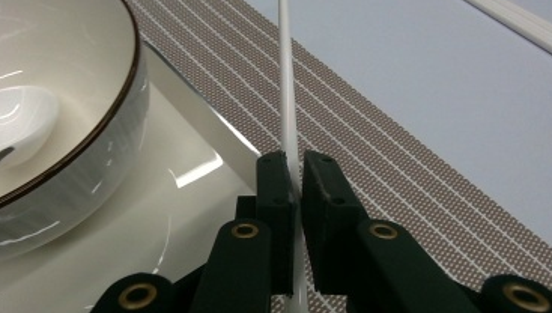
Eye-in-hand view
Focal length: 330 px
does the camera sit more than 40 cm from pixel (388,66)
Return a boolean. false
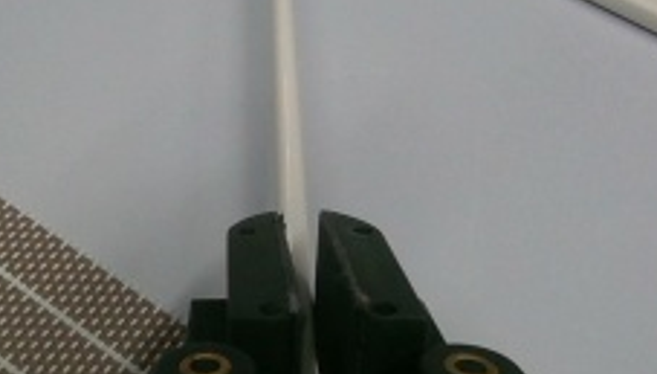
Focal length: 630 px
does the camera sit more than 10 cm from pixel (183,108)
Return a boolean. true
